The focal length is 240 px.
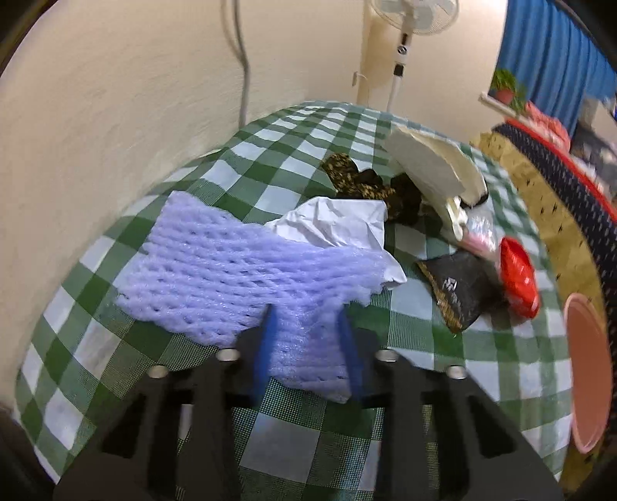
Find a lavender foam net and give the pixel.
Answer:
(216,278)

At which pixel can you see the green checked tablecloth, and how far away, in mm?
(301, 432), 91 mm

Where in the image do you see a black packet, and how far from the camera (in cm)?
(455, 289), 15.7 cm

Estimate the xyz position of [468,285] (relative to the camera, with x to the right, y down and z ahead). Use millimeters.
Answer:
(131, 27, 162)

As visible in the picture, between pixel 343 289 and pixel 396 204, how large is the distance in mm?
101

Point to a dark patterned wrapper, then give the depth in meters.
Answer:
(355, 181), 0.191 meters

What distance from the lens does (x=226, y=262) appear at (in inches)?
5.26

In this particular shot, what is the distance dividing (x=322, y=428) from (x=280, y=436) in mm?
21

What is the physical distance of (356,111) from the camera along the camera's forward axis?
0.420 metres

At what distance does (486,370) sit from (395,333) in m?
0.079

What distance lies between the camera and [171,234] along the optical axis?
13.6 centimetres

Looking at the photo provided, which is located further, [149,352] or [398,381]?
[149,352]

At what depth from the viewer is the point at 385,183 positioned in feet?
0.810

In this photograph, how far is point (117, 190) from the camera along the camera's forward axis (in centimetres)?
15.7

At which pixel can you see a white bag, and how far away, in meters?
(428, 166), 0.128 meters

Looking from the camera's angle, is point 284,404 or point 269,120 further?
point 269,120

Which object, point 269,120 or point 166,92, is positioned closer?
point 166,92

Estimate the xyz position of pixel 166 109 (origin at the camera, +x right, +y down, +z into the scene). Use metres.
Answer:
(-0.141, -0.140, 0.172)

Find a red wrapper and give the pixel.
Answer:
(519, 276)

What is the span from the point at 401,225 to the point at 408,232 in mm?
10

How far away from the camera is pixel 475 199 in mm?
127

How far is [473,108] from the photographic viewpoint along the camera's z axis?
100.4 cm

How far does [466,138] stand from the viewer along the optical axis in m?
1.161
